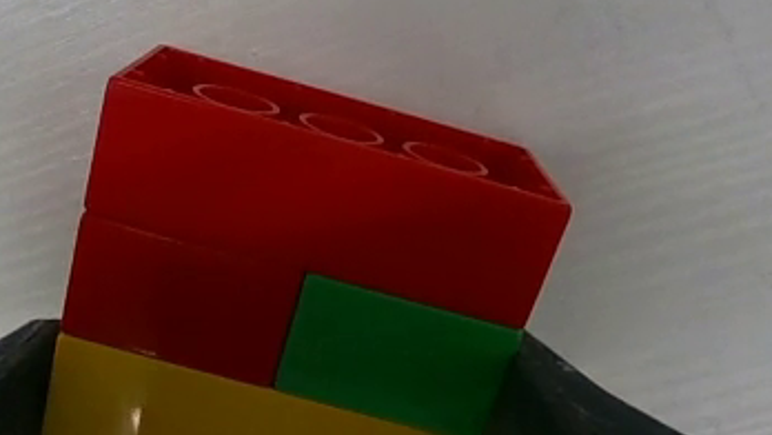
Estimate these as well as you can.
Q: Which side of the orange-yellow brick at (163, 418) is the midpoint between the orange-yellow brick at (163, 418) and the green brick at (364, 351), left or right?
A: right
Q: From the camera's perspective, is 'to the right of the green brick at (364, 351)' a wrong description of where the orange-yellow brick at (163, 418) is?
A: yes
